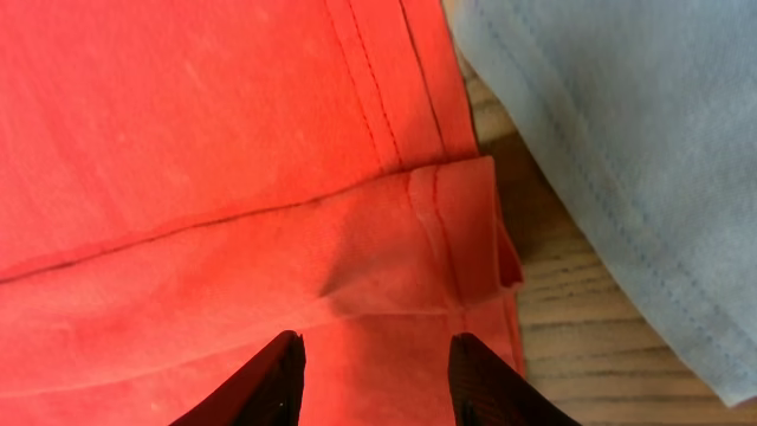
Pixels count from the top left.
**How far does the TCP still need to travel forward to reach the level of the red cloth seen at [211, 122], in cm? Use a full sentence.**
The approach-axis offset between the TCP and the red cloth seen at [211, 122] is 5.2 cm.

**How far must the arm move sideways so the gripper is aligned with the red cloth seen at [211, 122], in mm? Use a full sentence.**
The left-right offset of the red cloth seen at [211, 122] with respect to the end effector is 53 mm to the left.

